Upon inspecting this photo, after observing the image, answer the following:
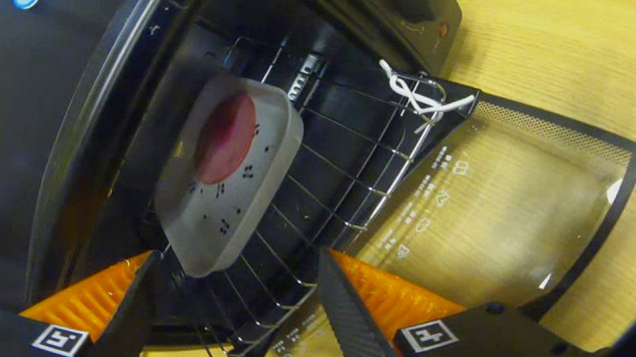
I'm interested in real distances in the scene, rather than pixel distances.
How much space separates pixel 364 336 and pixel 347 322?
1.9 cm

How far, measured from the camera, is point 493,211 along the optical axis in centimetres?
17.4

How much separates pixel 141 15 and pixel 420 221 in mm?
199

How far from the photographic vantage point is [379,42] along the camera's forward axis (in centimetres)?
15.9

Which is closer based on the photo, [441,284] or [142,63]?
[142,63]

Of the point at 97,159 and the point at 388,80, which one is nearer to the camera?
the point at 97,159

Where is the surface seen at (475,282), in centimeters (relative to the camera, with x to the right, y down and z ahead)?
(9.8, 7.5, 16.7)

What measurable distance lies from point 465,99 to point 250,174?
128 mm

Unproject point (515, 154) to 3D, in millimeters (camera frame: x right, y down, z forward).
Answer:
(125, -10, 172)

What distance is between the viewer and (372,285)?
12.3 cm

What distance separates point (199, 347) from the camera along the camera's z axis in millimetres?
196

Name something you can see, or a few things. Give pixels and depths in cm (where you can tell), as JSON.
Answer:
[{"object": "white string", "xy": [425, 103]}, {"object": "toaster oven", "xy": [287, 59]}, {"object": "white dish", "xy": [226, 178], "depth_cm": 19.6}, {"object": "wire rack", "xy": [335, 159]}, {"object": "reddish food", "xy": [226, 139]}]

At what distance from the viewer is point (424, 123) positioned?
160 millimetres

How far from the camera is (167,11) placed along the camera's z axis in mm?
82

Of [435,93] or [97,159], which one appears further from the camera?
[435,93]

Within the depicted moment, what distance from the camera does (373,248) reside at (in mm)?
217

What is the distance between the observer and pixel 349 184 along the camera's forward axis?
185mm

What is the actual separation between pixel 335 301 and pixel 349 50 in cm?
16.2
